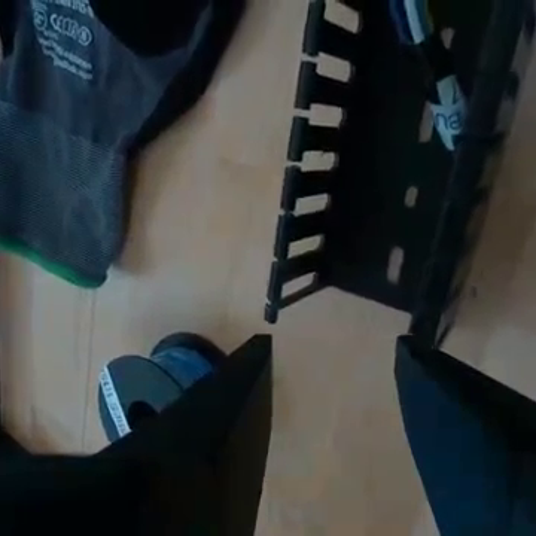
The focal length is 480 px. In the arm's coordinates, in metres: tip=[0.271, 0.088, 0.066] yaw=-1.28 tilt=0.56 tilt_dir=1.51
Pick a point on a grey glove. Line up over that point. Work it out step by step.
Grey glove: at (55, 149)
Spot straight below the gripper: (430, 296)
Offset right in the picture ≈ -0.174 m
Offset up in the picture ≈ 0.058 m
Picture right, in the arm's axes = (cos(yaw), sin(yaw)) = (cos(-1.28), sin(-1.28)) = (0.287, -0.958)
Picture up, in the arm's axes = (-sin(yaw), cos(yaw)) = (0.958, 0.287)
Move = offset right × picture right + offset up × picture up = -0.174 × (0.287, -0.958) + 0.058 × (0.958, 0.287) = (0.006, 0.183) m
New position = tip + move = (0.271, 0.088) + (0.006, 0.183) = (0.277, 0.271) m
Length of the move = √(0.006² + 0.183²) = 0.183 m
Already lined up (within 0.02 m)? 0.183 ≥ 0.02, so no
